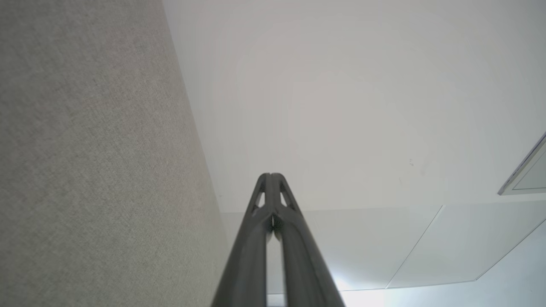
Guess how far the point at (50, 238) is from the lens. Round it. approx. 5 in
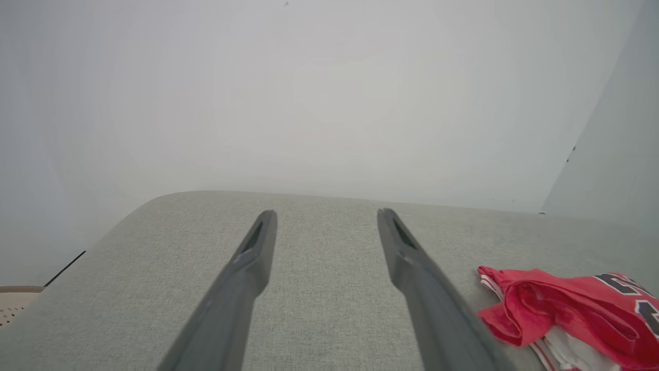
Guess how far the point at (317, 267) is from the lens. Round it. approx. 11 in
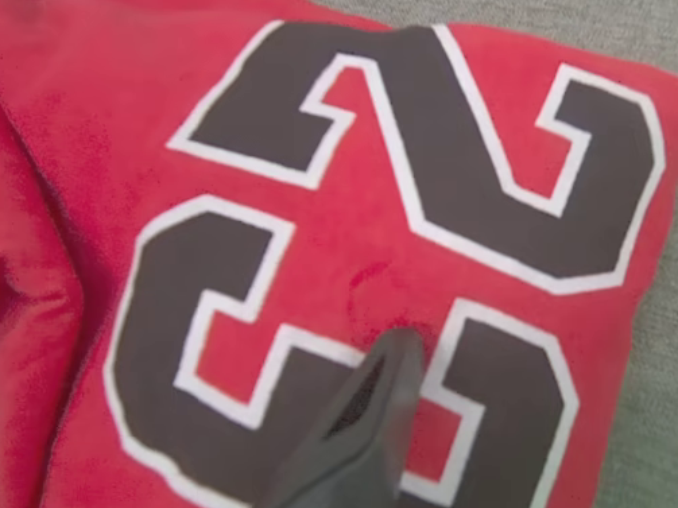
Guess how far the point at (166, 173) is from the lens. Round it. approx. 5 in
